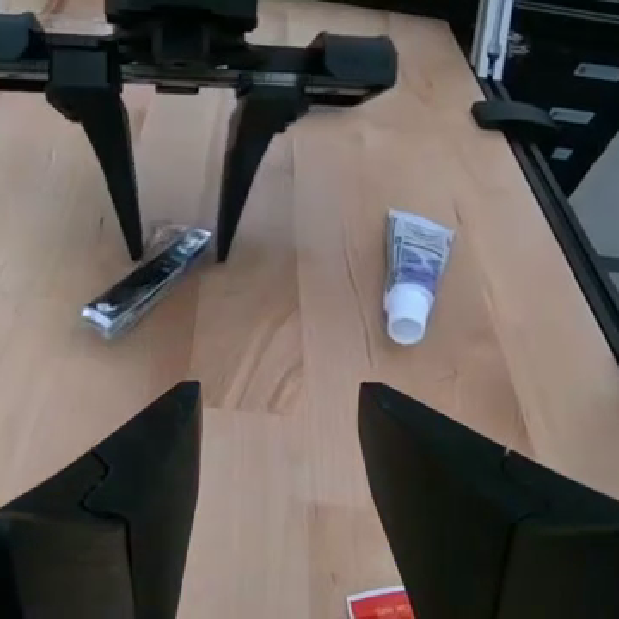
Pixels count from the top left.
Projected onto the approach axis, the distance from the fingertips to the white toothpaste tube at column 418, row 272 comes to 139 millimeters.
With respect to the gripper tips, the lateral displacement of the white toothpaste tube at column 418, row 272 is 71 millimeters right.
